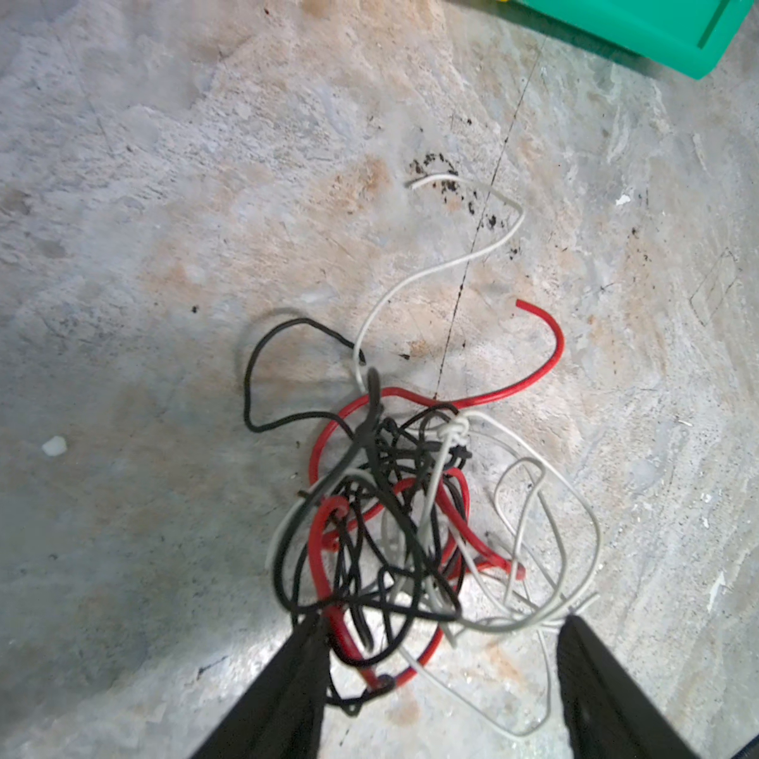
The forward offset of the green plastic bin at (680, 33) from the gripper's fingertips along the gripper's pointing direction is 7 inches.
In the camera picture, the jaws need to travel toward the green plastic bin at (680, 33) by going up.
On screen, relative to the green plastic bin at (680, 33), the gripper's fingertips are lower.
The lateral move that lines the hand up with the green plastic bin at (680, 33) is 4 inches to the right.
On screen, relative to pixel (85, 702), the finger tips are higher.
